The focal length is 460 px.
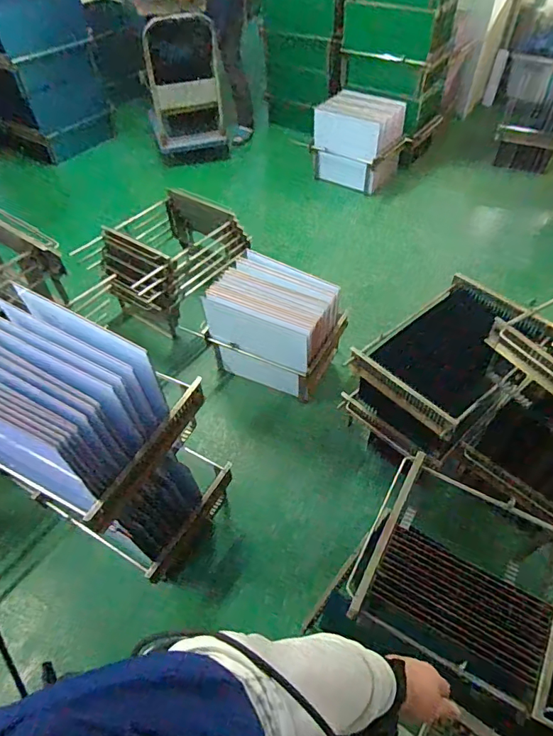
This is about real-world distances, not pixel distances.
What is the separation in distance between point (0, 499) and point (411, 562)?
153.8 cm

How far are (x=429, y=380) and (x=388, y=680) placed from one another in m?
1.21

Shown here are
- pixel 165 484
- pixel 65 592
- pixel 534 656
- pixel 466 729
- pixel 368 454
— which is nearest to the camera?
pixel 466 729

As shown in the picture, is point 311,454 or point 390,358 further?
point 311,454

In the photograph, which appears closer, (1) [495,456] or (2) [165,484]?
(2) [165,484]

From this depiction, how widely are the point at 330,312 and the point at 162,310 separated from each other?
81.3cm

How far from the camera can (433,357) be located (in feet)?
5.15

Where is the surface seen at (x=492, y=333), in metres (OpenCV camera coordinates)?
(0.633, -0.099, 1.345)

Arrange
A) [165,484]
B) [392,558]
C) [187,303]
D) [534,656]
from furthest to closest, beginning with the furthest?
1. [187,303]
2. [165,484]
3. [392,558]
4. [534,656]

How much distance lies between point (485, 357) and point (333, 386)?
674 millimetres

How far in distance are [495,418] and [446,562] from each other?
65.4cm

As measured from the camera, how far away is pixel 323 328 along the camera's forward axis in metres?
1.82

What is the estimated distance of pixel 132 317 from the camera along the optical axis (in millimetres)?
2255

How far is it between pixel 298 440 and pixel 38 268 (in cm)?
113.6

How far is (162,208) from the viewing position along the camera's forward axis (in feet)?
8.13

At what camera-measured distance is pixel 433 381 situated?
5.110 feet

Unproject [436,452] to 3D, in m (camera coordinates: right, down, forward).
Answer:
(0.547, 0.291, 1.537)

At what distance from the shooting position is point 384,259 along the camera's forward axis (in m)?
2.71

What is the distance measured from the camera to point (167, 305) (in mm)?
2144

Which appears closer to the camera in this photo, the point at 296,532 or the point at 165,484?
the point at 165,484

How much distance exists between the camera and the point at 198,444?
1.87 m

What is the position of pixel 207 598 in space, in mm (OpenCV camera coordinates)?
(-230, 774, 1467)

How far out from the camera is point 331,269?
256.9cm
